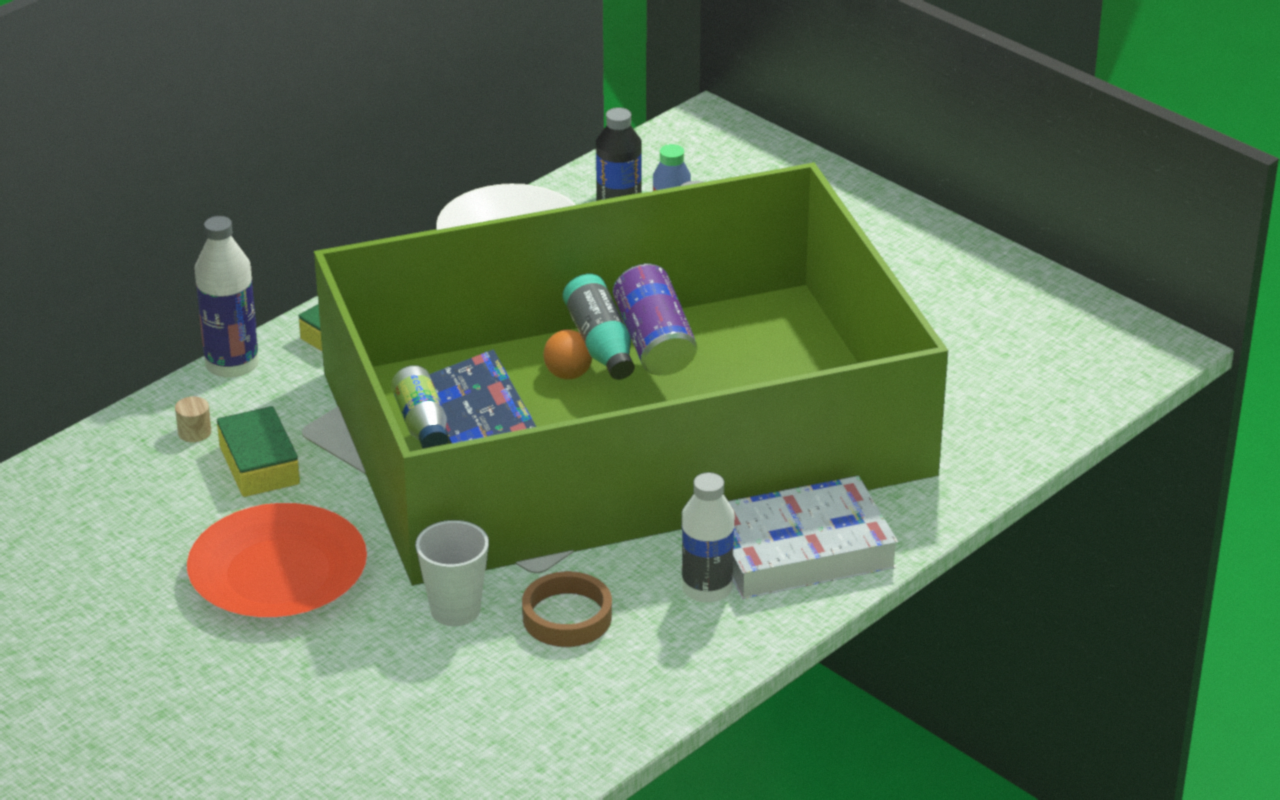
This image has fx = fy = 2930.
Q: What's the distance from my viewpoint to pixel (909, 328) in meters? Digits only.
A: 3.21
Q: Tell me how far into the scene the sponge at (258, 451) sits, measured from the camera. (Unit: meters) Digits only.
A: 3.21
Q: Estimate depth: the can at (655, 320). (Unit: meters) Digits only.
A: 3.28
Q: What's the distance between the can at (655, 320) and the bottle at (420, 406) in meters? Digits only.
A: 0.29
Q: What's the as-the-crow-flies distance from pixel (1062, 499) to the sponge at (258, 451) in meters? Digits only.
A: 1.10
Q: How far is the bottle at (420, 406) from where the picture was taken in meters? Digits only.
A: 3.16
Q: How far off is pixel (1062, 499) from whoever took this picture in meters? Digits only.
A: 3.75
